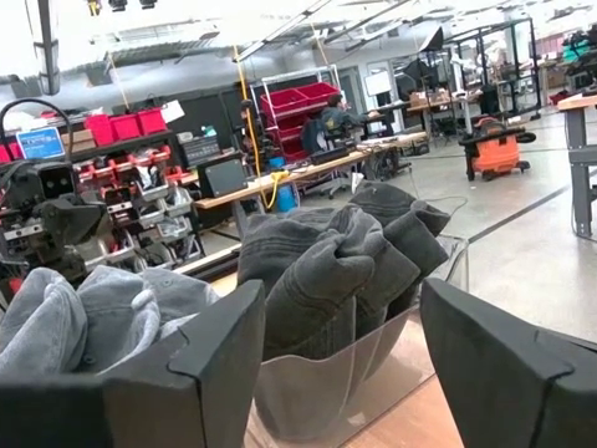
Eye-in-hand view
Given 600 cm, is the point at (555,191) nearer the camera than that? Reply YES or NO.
YES

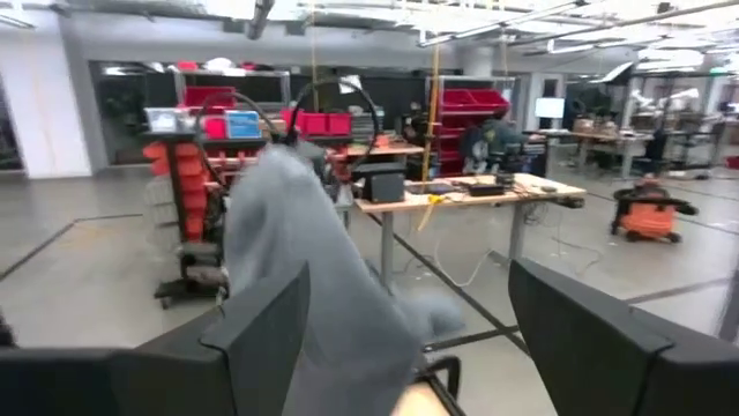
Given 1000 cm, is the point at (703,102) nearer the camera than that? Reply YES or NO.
YES

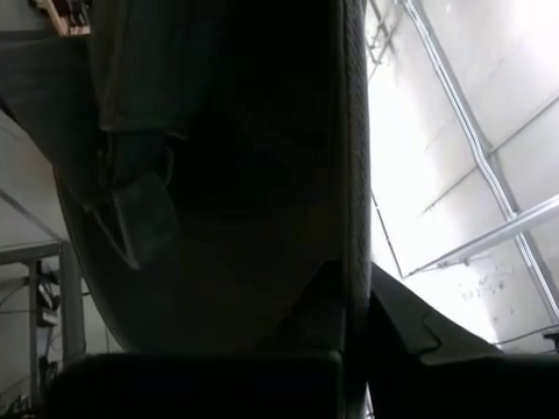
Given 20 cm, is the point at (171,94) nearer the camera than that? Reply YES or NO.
YES

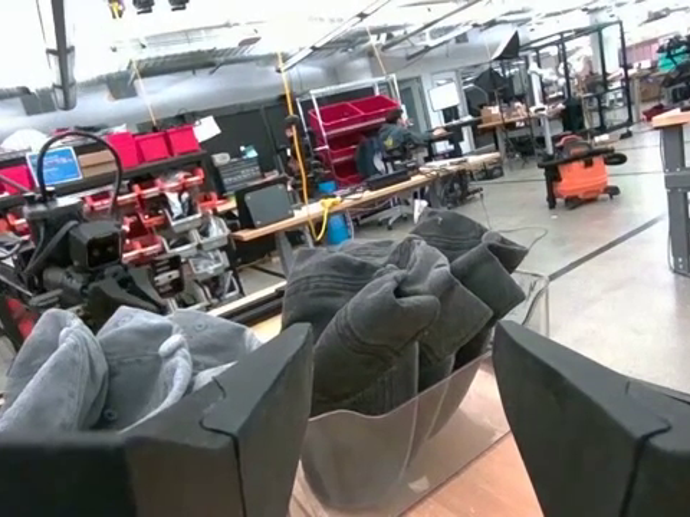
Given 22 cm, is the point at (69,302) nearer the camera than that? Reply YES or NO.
NO

